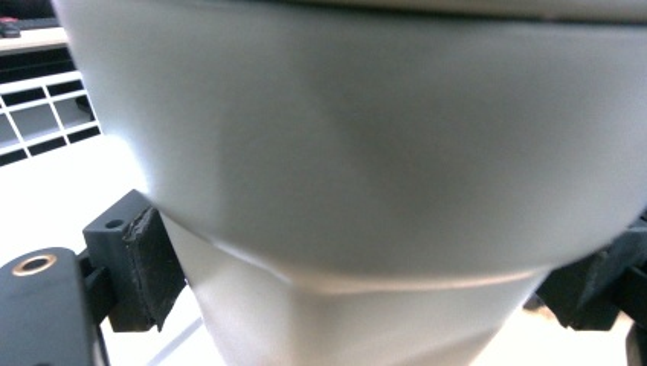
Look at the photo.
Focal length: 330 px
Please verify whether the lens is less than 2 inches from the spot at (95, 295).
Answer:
No.
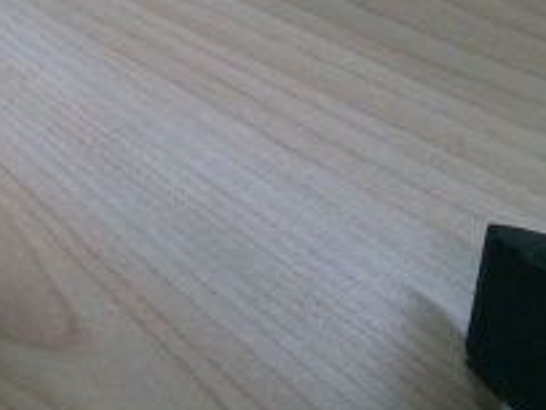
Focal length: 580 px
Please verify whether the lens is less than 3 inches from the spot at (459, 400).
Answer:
No.
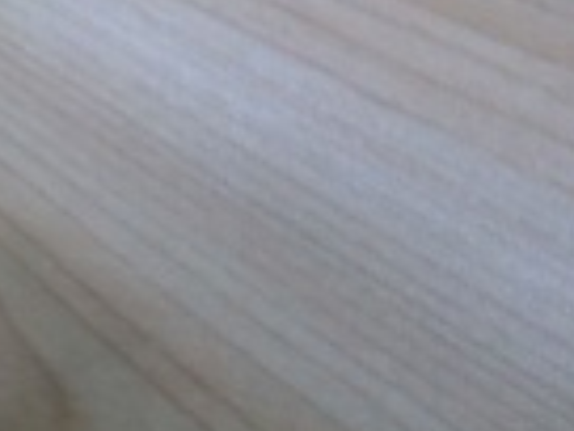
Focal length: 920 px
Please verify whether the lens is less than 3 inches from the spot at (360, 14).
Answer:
No.
